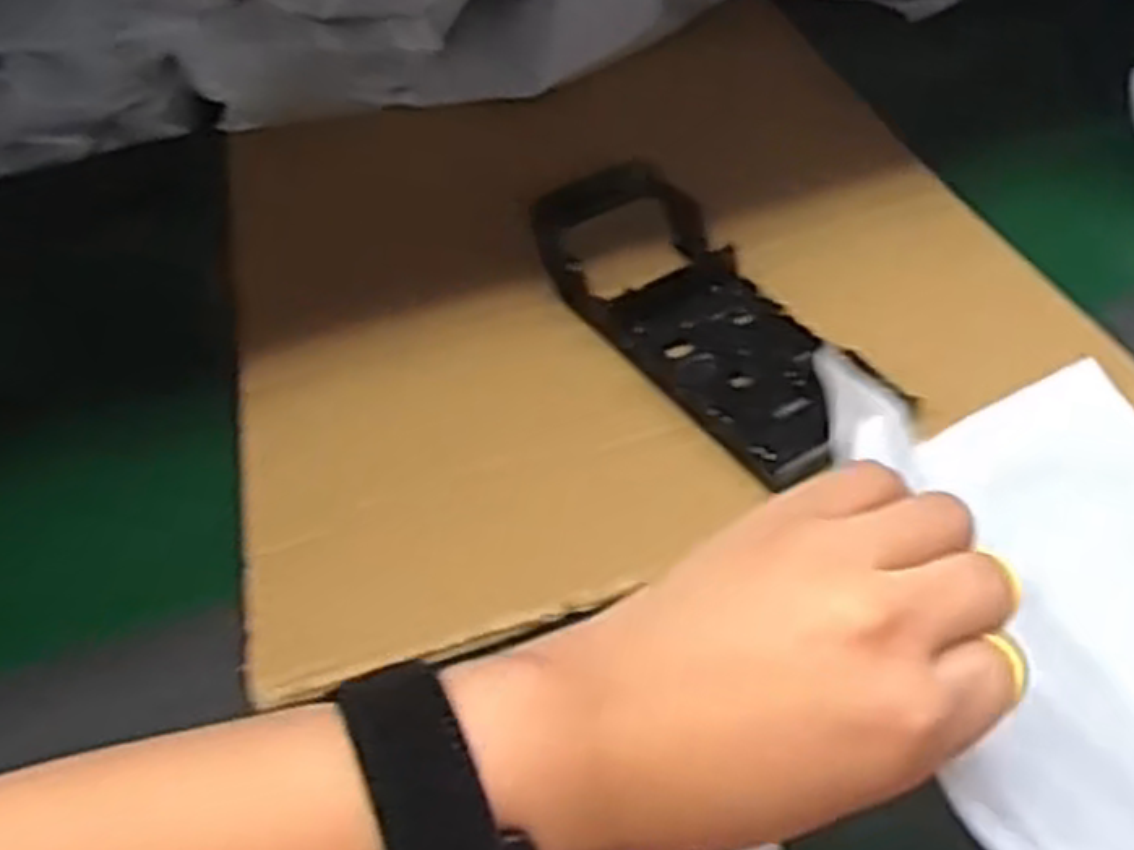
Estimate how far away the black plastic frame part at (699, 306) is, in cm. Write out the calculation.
Opposite edges: (558, 186), (833, 461)
True span ~ 18.2 cm
Span in pixels = sqrt((833 - 558)**2 + (461 - 186)**2) = 389 px
Focal length ~ 1230 px
Depth = focal length * true span / span in pixels = 1230 * 18.2 / 389 = 57.5 cm
